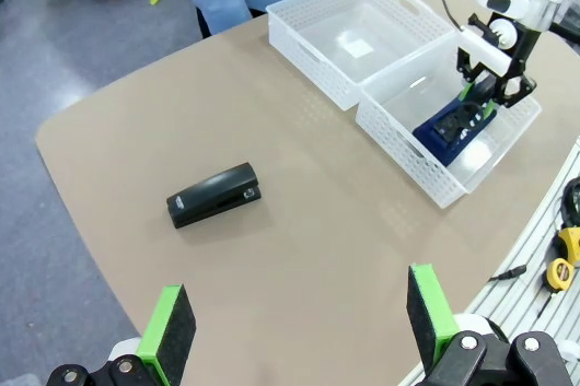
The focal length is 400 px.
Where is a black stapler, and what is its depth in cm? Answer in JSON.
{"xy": [231, 188], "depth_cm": 47.9}
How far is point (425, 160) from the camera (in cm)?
51.0
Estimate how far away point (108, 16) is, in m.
2.049
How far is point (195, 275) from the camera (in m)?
0.466
